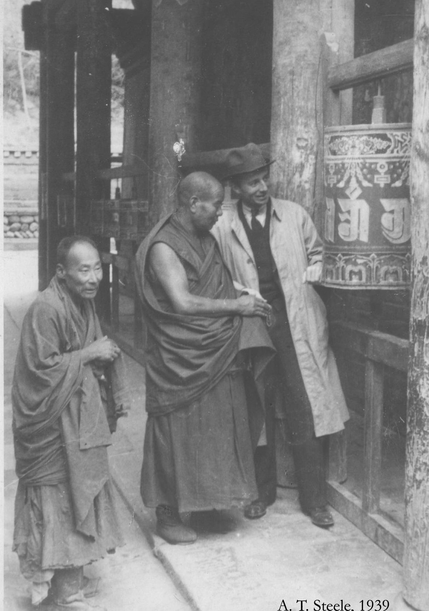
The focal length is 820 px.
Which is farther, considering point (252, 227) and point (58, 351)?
point (252, 227)

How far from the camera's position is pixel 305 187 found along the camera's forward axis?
169 inches

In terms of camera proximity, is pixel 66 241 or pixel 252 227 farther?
pixel 252 227

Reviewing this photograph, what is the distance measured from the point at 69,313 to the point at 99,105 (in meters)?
5.64

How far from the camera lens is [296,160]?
4281 millimetres

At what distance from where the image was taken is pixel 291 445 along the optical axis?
4.32m

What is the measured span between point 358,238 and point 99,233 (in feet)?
16.5

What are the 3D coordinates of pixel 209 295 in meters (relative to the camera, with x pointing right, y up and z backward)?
(-0.02, 0.05, -3.76)

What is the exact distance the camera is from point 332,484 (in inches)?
169

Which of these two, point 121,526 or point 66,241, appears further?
point 121,526

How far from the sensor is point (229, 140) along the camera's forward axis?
7375 mm

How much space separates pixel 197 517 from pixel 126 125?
28.8 feet

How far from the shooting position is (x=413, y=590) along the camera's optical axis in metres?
3.04

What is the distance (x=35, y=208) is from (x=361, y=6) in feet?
52.0

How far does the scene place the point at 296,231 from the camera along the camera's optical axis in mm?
4082

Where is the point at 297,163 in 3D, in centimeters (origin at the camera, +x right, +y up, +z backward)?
(43, 74, -428)

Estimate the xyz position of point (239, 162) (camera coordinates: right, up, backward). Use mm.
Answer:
(118, 681, -3883)

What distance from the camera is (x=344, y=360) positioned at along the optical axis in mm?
5113

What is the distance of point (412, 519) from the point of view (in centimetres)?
303

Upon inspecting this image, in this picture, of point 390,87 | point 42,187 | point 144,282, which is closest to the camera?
point 144,282

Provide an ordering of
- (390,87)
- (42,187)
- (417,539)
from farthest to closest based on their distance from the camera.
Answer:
(42,187) → (390,87) → (417,539)

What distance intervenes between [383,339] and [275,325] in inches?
24.7

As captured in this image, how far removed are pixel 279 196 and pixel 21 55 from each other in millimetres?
23974
